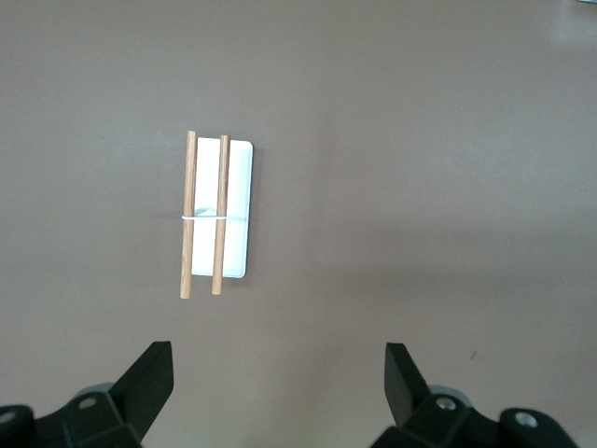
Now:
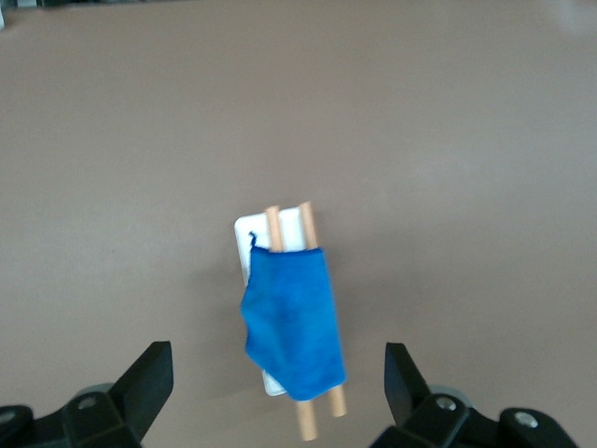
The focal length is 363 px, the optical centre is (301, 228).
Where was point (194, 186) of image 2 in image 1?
[170, 103]
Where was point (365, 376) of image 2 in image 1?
[264, 285]
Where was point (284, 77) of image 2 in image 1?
[262, 28]
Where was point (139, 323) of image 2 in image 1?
[110, 194]
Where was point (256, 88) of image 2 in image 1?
[237, 34]
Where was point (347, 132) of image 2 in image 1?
[304, 88]
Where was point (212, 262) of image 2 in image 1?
[170, 165]
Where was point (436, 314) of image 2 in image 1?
[336, 257]
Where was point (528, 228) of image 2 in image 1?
[444, 212]
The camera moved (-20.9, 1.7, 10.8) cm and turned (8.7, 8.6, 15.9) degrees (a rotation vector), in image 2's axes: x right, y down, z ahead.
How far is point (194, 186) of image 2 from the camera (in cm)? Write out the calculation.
In image 1: (170, 103)
Lens distortion: small
Without the rotation = (170, 103) rotated by (-8.7, -8.6, -15.9) degrees = (87, 204)
Disparity in x = 87 - 194 = -107 px
Pixels from centre = 87 - 301 = -214 px
Depth = (focal length * move right - pixels from centre * move ahead) / disparity = (363 * (-20.9) - (-214) * 10.8) / (-107) = (-7586.7 - (-2311.2)) / (-107) = -5275.5 / (-107) = 49.3 cm
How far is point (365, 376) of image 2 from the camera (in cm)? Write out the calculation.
In image 1: (264, 285)
Lens distortion: small
Without the rotation = (264, 285) rotated by (-8.7, -8.6, -15.9) degrees = (232, 361)
Disparity in x = 232 - 365 = -133 px
Pixels from centre = 232 - 301 = -69 px
Depth = (focal length * move right - pixels from centre * move ahead) / disparity = (363 * (-20.9) - (-69) * 10.8) / (-133) = (-7586.7 - (-745.2)) / (-133) = -6841.5 / (-133) = 51.4 cm
